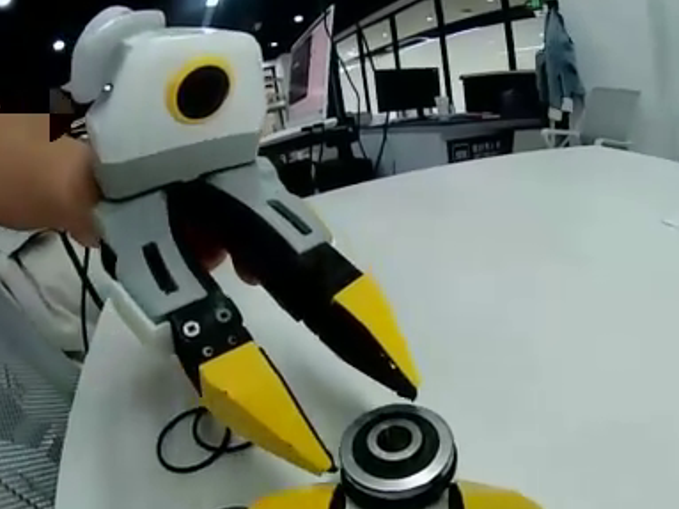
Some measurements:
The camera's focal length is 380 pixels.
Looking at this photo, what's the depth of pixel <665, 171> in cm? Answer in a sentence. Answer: Seen from the camera, pixel <665, 171> lies at a depth of 56.7 centimeters.
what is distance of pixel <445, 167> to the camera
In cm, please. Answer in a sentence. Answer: Along the camera's viewing axis, pixel <445, 167> is 69.2 centimeters out.
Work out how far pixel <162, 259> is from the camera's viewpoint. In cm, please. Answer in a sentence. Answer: From the lens, pixel <162, 259> is about 12.7 centimeters away.
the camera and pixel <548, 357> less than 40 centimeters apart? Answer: yes
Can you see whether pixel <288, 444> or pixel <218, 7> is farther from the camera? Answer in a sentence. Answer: Comparing pixel <288, 444> with pixel <218, 7>, the object at greater depth is pixel <218, 7>.
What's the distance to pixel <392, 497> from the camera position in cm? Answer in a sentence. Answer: The distance between the lens and pixel <392, 497> is 10.2 centimeters.
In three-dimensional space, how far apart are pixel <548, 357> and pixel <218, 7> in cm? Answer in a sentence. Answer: The segment joining pixel <548, 357> and pixel <218, 7> has a length of 422.9 centimeters.
